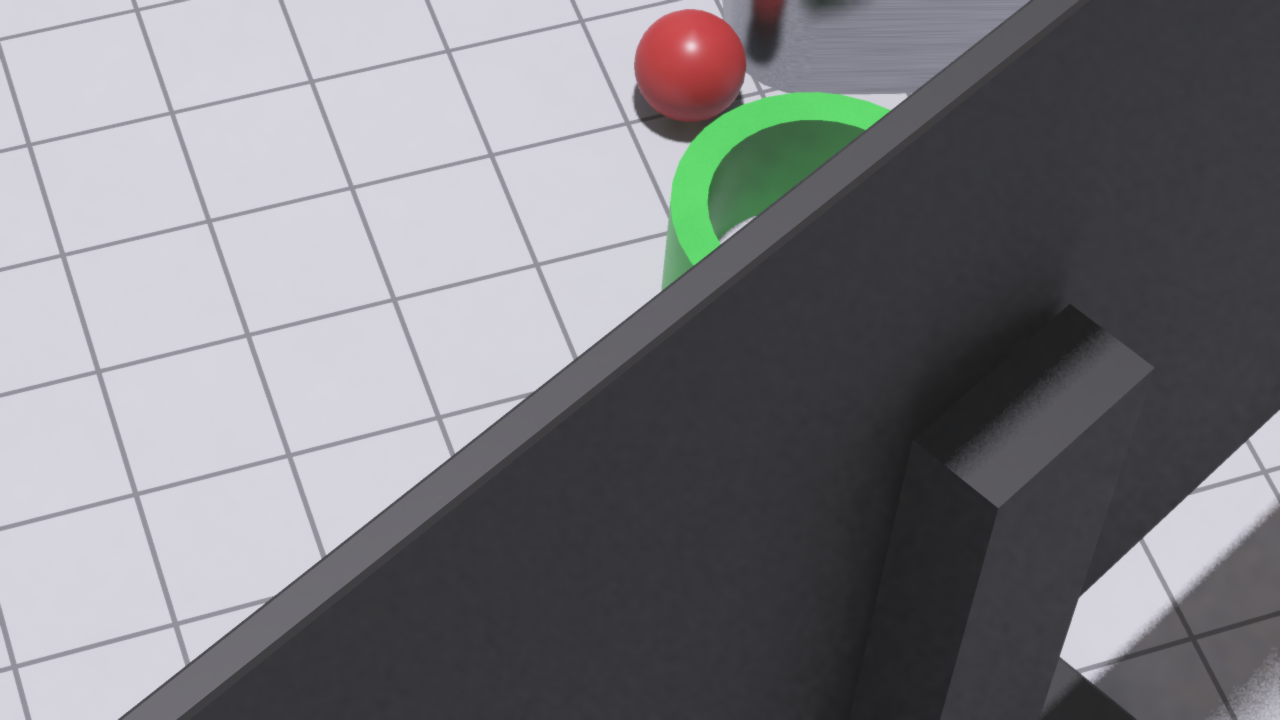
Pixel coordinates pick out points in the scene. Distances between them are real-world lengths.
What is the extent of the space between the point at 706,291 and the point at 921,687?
0.22 meters

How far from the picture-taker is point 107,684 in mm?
948

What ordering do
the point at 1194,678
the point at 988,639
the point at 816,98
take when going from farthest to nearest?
1. the point at 816,98
2. the point at 1194,678
3. the point at 988,639

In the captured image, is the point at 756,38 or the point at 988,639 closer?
the point at 988,639

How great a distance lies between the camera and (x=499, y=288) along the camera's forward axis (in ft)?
3.44

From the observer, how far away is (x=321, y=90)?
43.10 inches

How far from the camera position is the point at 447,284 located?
3.435 ft

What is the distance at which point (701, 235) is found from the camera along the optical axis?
1004 millimetres

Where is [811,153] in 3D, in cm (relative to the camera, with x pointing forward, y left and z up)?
(105.1, -5.9, 7.1)

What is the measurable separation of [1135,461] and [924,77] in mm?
294

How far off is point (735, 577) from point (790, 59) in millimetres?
469

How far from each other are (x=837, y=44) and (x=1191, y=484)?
0.821ft

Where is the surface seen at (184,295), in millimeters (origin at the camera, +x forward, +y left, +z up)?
(1038, 155, 22)

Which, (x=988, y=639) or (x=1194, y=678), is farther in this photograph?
(x=1194, y=678)

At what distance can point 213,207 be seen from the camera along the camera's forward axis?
41.77 inches

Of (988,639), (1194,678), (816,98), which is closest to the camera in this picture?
(988,639)

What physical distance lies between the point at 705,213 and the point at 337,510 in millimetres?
155

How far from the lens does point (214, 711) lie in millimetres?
498

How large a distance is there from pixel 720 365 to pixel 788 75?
0.54 meters

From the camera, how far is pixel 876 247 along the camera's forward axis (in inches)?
23.32

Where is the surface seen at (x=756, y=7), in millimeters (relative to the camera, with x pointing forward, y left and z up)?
(1082, -41, 125)

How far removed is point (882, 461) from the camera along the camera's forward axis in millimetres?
676
